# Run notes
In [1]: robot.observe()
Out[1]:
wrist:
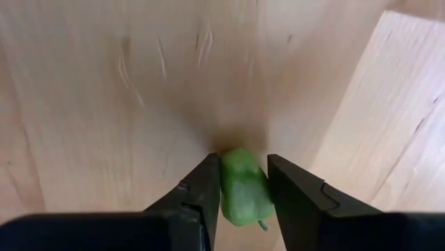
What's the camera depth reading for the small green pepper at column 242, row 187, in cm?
It's 10.3 cm away.

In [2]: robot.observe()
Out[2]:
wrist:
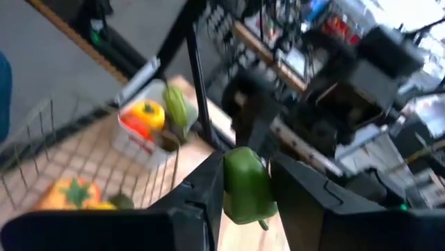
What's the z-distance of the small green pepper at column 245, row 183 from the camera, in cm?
About 10.2 cm from the camera.

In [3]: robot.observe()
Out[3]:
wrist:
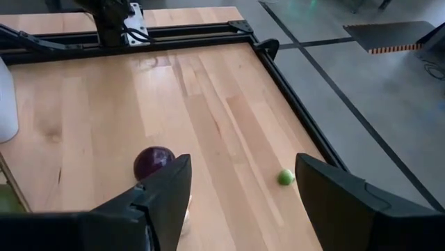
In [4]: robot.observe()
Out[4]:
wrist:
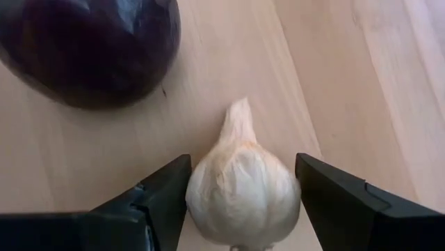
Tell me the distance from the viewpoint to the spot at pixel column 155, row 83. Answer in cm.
The spot at pixel column 155, row 83 sits about 9.7 cm away.

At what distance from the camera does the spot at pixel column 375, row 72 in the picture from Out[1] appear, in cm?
Close to 9.8 cm.

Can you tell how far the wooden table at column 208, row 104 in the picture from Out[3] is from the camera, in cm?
About 50.7 cm.

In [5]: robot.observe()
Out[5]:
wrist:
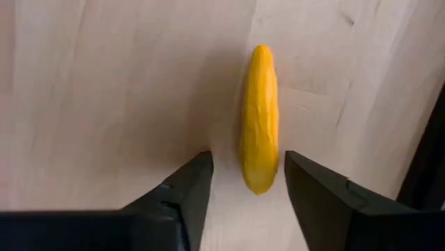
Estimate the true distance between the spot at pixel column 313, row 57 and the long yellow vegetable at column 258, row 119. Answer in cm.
My estimate is 3.8 cm.

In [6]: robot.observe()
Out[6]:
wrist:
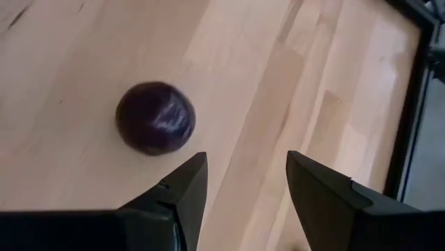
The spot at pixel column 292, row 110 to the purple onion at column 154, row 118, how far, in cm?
Looks like 17.9 cm.

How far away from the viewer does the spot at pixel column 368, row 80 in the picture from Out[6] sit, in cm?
Depth: 33.9 cm.

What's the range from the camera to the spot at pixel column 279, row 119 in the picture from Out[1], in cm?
I'd say 10.7 cm.

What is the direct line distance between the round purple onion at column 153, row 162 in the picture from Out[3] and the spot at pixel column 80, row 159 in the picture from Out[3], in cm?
Just about 14.4 cm.

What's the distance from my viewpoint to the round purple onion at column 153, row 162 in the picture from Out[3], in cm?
That's 35.4 cm.

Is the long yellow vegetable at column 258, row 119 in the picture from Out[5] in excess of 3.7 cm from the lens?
yes

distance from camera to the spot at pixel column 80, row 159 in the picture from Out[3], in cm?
38.9 cm.

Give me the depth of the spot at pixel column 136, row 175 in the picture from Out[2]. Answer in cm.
Around 47.0 cm.

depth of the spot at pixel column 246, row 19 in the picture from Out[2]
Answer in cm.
Estimated at 198.9 cm.

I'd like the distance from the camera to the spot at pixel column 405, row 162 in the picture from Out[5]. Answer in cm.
I'd say 11.3 cm.

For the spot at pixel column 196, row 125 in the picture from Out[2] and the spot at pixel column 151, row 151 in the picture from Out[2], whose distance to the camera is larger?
The spot at pixel column 196, row 125 in the picture from Out[2].

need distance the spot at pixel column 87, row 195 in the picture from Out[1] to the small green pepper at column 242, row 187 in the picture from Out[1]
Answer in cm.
Somewhere around 8.6 cm.

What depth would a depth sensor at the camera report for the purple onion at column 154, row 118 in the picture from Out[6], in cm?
I'd estimate 18.3 cm.

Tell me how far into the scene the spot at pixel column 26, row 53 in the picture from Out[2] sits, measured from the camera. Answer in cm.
Around 123.3 cm.

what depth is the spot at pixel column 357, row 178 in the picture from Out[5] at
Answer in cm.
About 11.3 cm from the camera.

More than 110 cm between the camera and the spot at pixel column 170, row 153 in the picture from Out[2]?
no

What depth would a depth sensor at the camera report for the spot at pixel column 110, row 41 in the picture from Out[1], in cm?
About 8.8 cm from the camera.

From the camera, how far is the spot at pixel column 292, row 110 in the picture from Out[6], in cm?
28.8 cm from the camera.

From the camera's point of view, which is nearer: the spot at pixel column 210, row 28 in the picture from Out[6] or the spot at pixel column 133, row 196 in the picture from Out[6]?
That would be the spot at pixel column 133, row 196 in the picture from Out[6].

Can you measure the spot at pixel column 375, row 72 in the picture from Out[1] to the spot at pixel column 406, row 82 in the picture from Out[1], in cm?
Roughly 1.6 cm in a straight line.

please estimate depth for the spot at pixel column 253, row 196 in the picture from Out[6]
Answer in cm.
25.9 cm, roughly.

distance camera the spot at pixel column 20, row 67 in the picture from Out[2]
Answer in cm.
I'd say 116.3 cm.

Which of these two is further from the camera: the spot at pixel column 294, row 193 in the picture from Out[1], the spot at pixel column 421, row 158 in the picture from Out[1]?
The spot at pixel column 421, row 158 in the picture from Out[1] is further.

